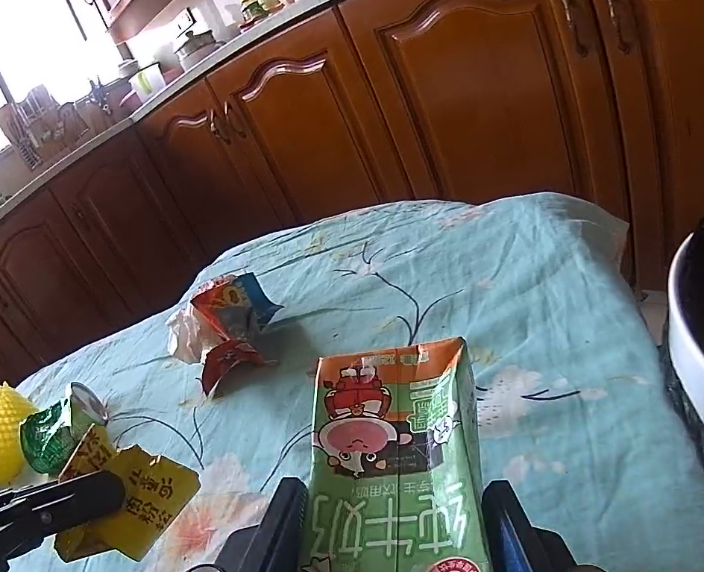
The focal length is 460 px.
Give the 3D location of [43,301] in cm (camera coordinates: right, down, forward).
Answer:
(-93.9, 0.1, 117.4)

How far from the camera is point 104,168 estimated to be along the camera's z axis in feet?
4.320

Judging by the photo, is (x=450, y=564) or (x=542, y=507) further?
(x=542, y=507)

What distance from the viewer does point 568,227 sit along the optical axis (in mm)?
293

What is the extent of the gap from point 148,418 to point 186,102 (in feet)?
3.640

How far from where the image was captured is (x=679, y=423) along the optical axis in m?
0.145

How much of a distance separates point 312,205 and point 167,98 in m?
0.574

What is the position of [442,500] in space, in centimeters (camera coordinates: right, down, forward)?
(2.0, 4.8, 9.4)

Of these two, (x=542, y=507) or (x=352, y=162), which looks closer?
(x=542, y=507)

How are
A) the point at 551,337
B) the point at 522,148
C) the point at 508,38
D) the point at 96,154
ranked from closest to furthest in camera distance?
the point at 551,337, the point at 508,38, the point at 522,148, the point at 96,154

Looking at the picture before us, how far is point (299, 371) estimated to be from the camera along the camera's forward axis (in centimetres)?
28.9

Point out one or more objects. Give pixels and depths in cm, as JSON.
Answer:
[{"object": "green milk carton", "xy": [397, 479], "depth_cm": 10.3}, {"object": "green foil wrapper", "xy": [51, 441], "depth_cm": 31.2}]

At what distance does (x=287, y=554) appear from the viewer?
85mm

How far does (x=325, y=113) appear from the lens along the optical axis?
3.201ft

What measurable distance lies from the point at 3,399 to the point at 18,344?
38.14 inches

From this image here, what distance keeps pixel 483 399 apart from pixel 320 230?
1.578ft

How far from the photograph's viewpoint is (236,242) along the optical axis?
1463mm

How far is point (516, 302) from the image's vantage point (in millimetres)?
255
